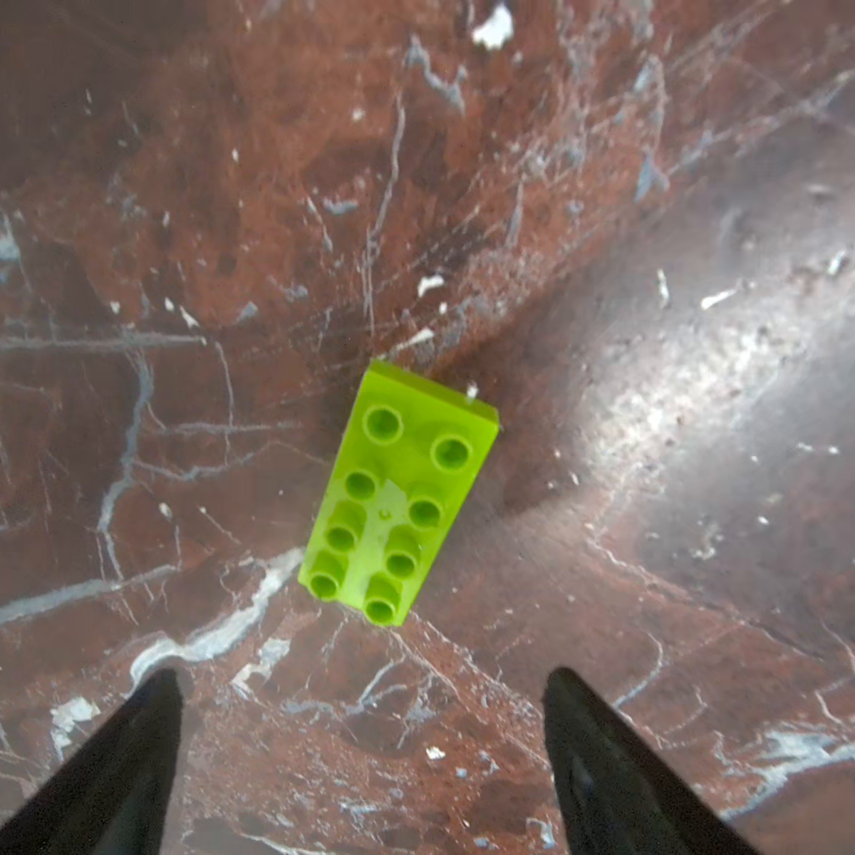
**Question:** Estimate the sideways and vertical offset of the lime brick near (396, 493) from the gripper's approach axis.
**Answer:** Move the gripper 0.008 metres right and 0.022 metres up.

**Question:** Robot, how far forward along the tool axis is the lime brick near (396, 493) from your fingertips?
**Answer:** 0.034 metres or so.

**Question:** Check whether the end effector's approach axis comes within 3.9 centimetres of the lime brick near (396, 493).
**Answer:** yep

